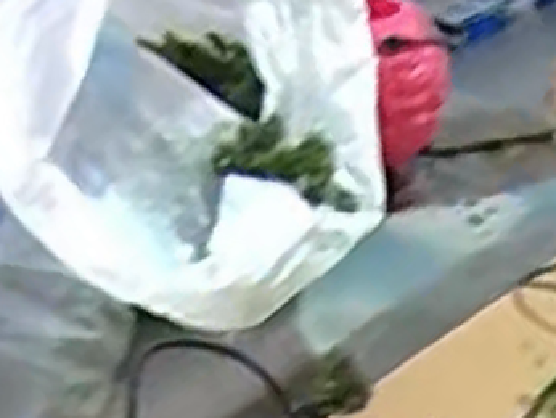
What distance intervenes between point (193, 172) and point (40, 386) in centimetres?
22.6

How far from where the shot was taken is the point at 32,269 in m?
0.912

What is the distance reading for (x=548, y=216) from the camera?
4.387 ft

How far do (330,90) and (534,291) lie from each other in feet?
0.828

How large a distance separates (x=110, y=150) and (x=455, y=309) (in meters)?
0.390

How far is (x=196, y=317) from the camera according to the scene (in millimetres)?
831

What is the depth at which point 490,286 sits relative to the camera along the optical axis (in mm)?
1210

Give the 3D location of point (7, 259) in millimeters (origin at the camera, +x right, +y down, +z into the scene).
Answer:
(-190, 36, 907)

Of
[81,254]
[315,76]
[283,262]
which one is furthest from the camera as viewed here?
[315,76]

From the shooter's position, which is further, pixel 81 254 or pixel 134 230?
pixel 134 230

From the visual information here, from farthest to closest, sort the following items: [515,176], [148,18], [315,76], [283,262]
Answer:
[515,176]
[148,18]
[315,76]
[283,262]

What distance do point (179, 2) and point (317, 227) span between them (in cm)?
43.5

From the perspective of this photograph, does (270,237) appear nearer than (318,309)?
Yes

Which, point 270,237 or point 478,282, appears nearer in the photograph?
point 270,237

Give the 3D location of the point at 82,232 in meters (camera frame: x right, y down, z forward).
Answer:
(-0.115, 0.014, 0.760)

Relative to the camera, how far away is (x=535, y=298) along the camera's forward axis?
1143 millimetres

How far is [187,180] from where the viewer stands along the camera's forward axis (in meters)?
1.047

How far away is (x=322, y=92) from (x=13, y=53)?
1.420ft

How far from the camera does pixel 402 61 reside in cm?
132.0

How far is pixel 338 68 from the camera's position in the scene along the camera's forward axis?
113.0 cm

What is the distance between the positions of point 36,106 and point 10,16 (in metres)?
0.054

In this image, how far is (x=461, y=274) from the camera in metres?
1.221

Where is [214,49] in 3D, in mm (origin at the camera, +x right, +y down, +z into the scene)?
(-67, -168, 1353)
